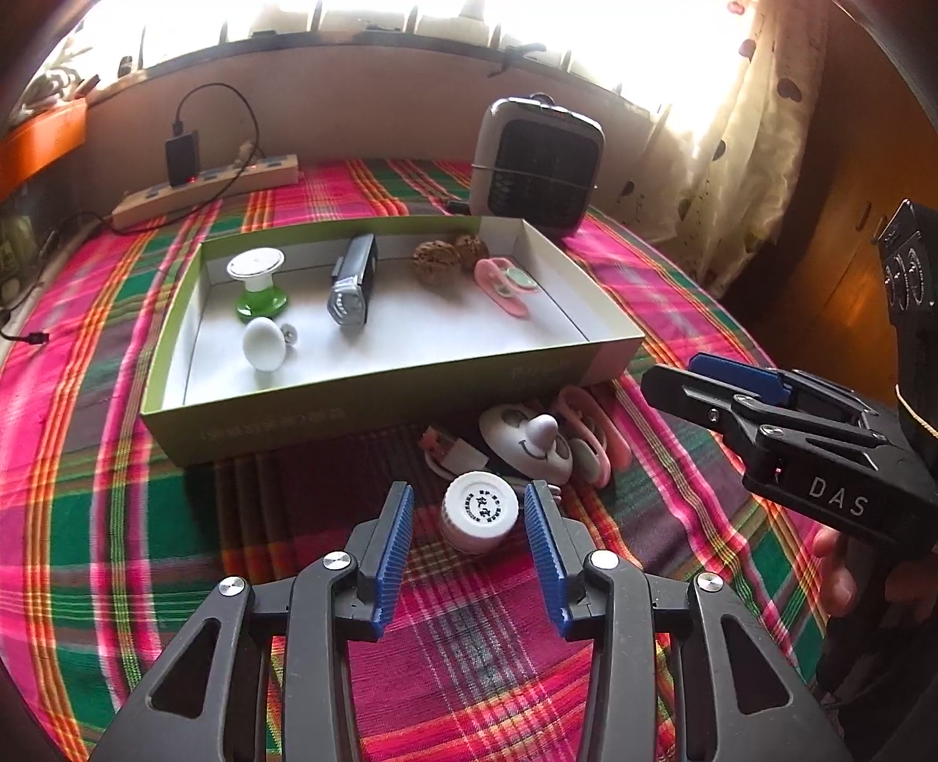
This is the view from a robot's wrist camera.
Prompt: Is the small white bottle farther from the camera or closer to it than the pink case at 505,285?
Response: Closer.

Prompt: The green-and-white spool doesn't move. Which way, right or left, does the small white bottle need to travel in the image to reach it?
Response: Left.

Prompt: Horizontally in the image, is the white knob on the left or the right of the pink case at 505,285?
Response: Left.

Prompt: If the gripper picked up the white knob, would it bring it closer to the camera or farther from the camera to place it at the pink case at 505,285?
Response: Farther.

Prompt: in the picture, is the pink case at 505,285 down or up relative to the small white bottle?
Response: Up.

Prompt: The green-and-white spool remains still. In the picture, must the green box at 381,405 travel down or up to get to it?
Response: Up.

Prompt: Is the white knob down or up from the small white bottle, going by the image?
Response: Up.

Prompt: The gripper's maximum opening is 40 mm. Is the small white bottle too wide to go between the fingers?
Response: No.

